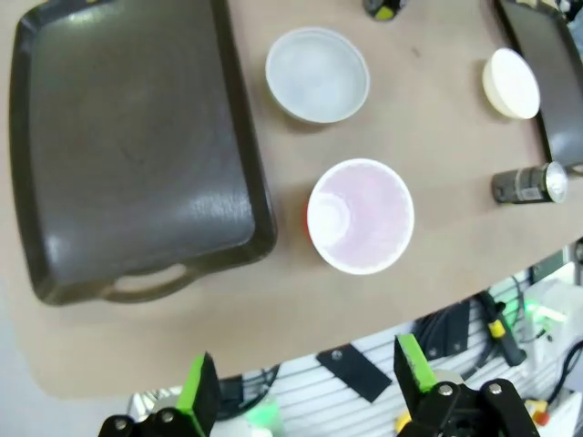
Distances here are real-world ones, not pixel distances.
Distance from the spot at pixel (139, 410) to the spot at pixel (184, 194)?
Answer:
Around 38.3 cm.
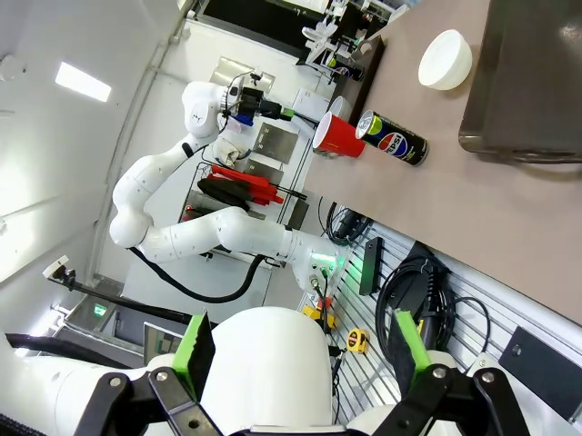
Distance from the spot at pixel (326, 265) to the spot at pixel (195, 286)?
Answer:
Around 422.1 cm.
